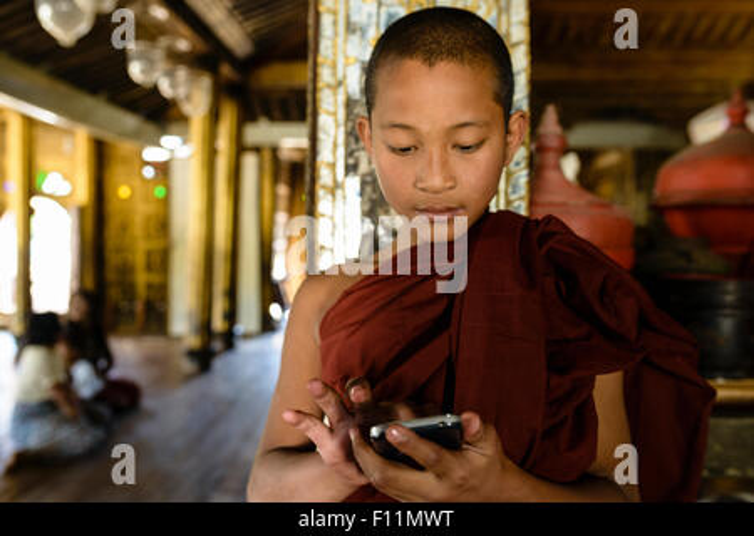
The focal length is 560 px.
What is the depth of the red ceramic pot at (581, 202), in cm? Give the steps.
Opposite edges: (537, 125), (632, 267)
Actual size ≈ 38.8 cm
Apparent size = sqrt((632 - 537)^2 + (267 - 125)^2) = 171 px
Depth = focal length * actual size / apparent size = 560 * 38.8 / 171 = 127.1 cm
